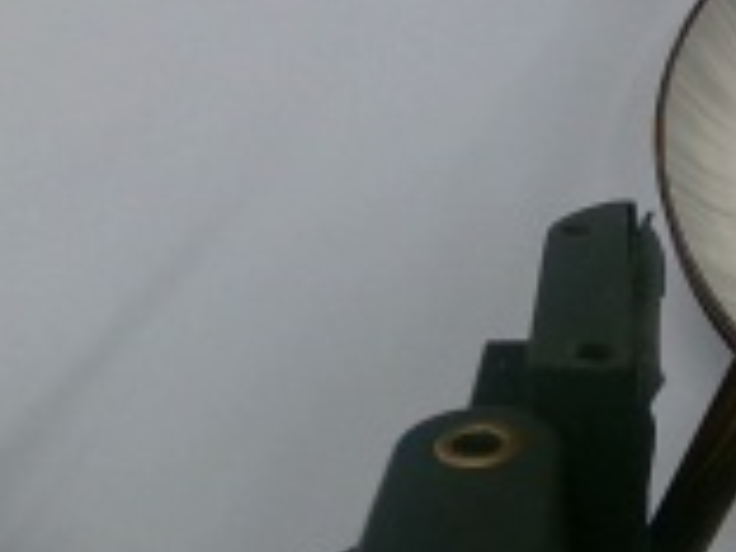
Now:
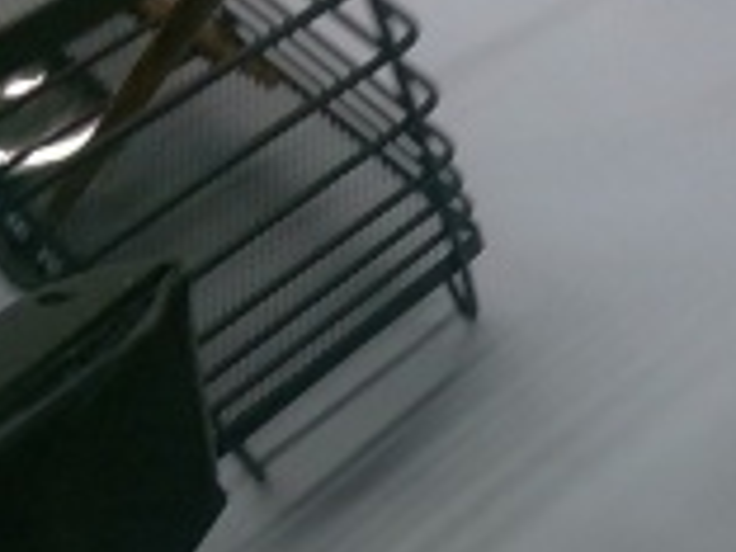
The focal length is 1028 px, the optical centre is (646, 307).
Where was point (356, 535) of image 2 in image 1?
out of view
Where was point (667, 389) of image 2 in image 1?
out of view
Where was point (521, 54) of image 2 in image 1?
[119, 361]
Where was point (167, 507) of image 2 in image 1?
on the gripper
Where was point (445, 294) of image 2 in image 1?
out of view
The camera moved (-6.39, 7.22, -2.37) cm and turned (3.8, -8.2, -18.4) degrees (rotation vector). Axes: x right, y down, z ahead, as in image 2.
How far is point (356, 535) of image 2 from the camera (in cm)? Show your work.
Same point in image 1: out of view, so can't triangulate
Depth by eye ~ 23.1 cm
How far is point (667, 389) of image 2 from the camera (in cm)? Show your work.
Same point in image 1: out of view, so can't triangulate
Depth by eye ~ 24.7 cm
